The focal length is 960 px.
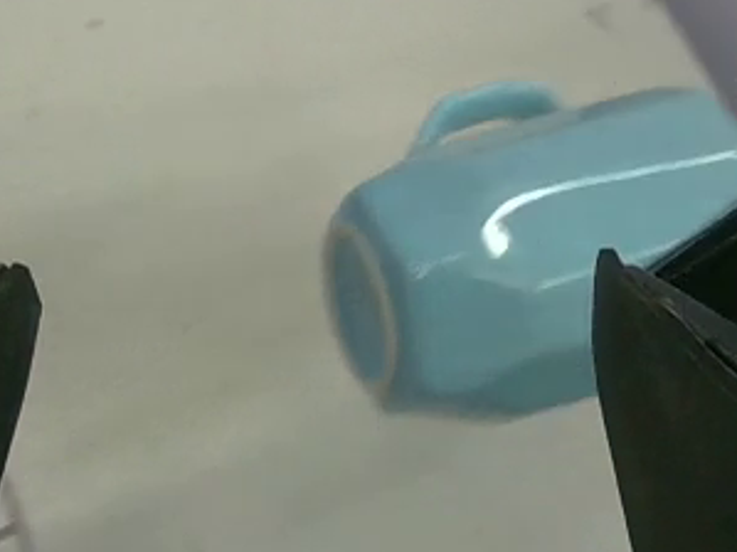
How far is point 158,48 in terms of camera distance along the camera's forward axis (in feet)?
1.763

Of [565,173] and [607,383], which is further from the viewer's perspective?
[565,173]

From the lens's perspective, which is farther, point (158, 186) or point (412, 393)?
point (158, 186)

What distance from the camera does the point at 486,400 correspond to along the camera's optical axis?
0.243 m

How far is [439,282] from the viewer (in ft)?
0.755

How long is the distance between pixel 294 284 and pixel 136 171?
0.103 m

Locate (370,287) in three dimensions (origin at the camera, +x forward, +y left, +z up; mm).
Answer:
(240, -1, -2)

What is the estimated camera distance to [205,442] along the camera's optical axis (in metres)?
0.462

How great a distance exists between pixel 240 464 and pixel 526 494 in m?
0.170

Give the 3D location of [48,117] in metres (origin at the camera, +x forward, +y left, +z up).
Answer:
(0.484, 0.164, 0.081)

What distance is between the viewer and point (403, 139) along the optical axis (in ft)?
1.989

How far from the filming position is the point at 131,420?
44.8cm

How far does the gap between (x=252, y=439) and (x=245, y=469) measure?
0.015m

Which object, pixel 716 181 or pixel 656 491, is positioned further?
pixel 716 181

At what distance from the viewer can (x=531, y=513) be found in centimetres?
54.2

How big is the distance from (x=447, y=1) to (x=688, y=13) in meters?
0.313

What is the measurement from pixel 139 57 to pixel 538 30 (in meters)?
0.335

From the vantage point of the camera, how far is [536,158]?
0.244m

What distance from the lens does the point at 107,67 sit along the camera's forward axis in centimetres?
51.4

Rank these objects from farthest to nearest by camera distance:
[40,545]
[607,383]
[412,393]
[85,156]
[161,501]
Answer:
1. [85,156]
2. [161,501]
3. [40,545]
4. [412,393]
5. [607,383]

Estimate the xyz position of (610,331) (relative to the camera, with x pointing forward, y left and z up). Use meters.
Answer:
(0.137, -0.034, -0.008)

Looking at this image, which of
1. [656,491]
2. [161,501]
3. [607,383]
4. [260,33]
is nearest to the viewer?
[656,491]
